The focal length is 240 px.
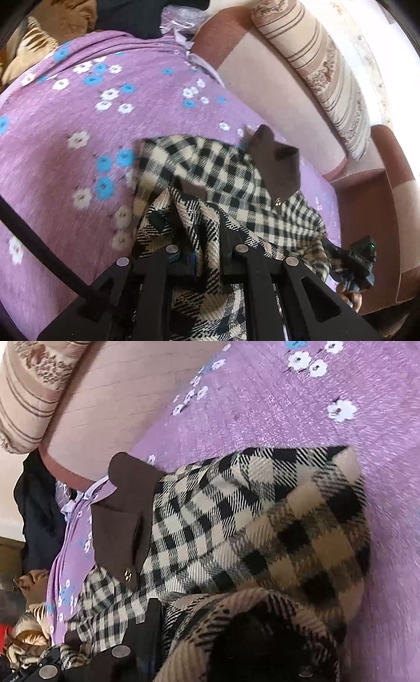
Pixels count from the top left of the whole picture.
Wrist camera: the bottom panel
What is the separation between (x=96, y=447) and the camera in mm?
457

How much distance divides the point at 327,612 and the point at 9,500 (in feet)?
4.443

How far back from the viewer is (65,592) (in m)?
0.480

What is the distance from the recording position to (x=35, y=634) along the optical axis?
479 mm

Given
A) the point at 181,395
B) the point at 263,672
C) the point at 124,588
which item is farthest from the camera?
the point at 181,395

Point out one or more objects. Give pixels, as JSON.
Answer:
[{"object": "coat", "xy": [254, 525]}, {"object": "brown collar", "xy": [126, 493]}]

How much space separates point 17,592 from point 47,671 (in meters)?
1.365

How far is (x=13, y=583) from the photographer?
93.3 centimetres

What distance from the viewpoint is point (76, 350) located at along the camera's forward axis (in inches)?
11.44

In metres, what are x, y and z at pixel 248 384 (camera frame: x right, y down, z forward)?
(0.042, -0.126, 0.210)

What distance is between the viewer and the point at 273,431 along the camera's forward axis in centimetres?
17.2

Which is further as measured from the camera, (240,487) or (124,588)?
(124,588)

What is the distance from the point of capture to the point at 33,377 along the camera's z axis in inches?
12.05

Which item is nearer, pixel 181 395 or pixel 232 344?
pixel 232 344

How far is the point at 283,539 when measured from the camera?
4.47 inches

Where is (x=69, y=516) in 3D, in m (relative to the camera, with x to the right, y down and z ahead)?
(-0.382, 0.007, 0.572)

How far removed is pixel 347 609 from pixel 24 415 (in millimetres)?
573

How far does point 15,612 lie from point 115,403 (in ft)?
3.923
